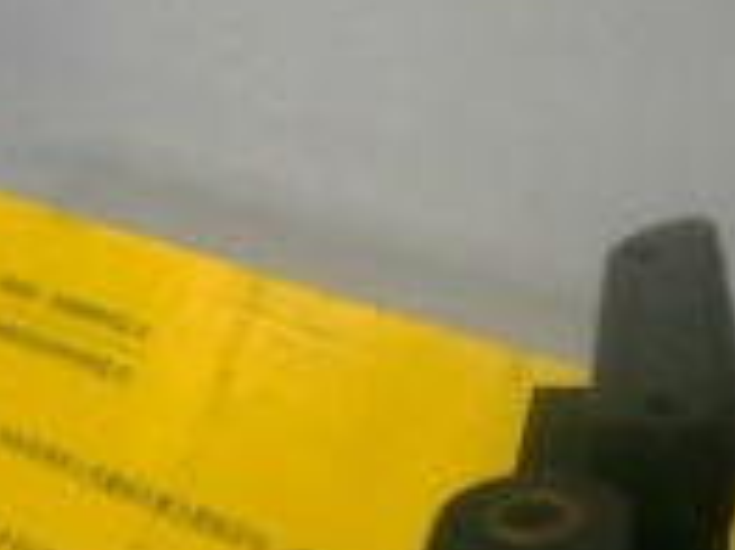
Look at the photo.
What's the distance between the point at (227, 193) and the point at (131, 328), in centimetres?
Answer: 3.3 centimetres
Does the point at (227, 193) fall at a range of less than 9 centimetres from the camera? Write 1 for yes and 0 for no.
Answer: 0
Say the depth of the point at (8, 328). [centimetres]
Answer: 17.7 centimetres
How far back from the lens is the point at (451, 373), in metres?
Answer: 0.139 metres
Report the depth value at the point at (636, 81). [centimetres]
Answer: 15.6 centimetres
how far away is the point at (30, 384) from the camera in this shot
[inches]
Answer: 6.8 inches
